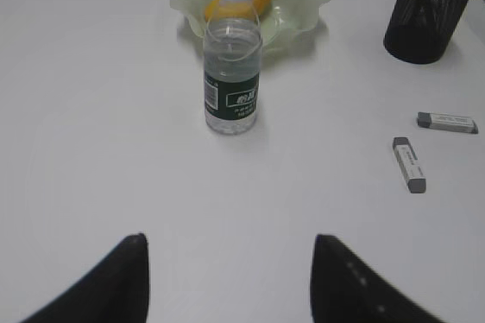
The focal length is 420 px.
**left or right for the grey-and-white eraser @ (406, 155)**
Right

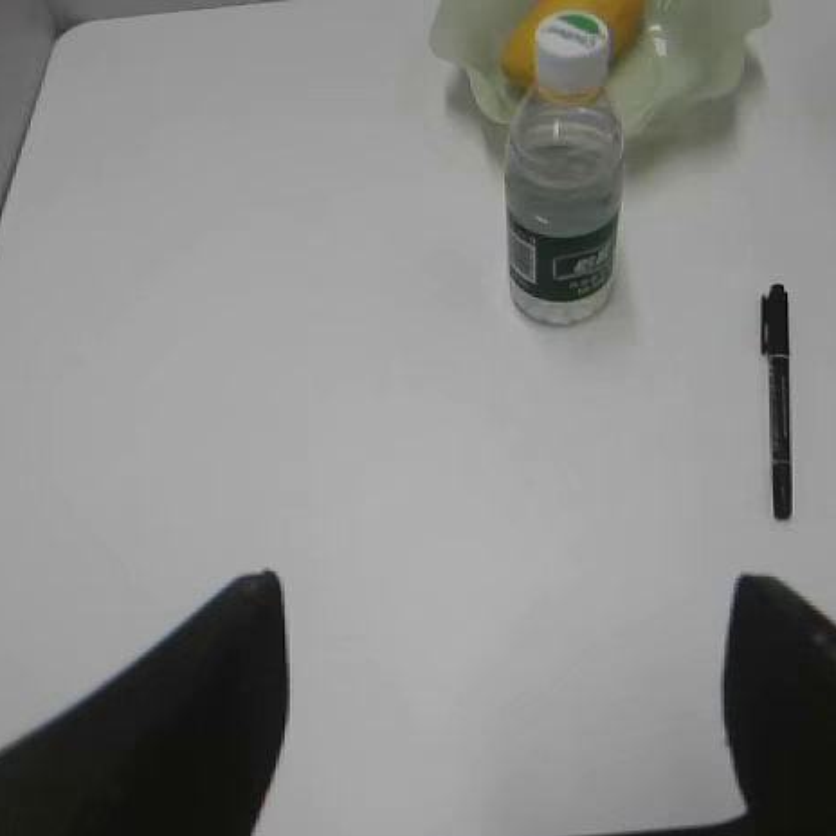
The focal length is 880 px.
**left or right for the bottle @ (566, 145)**
Right

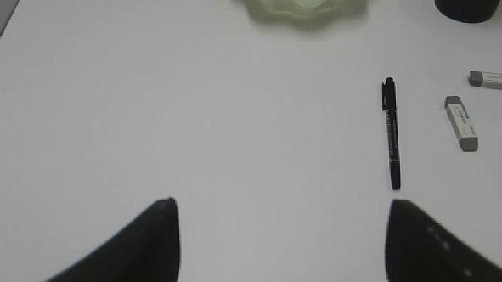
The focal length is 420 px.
**left or right for the grey-and-white eraser @ (457, 115)**
Right

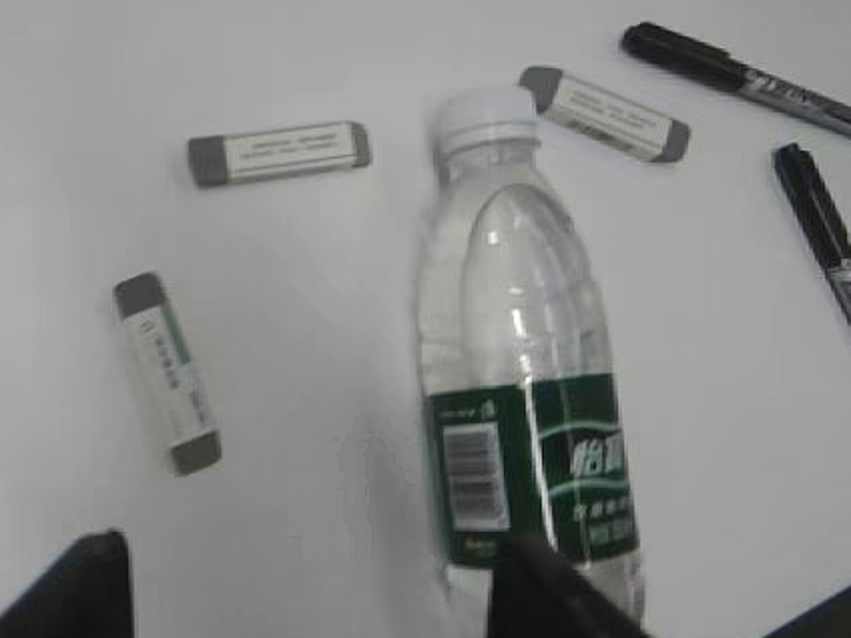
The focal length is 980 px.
**left or right for the bottle @ (524, 452)**
Right

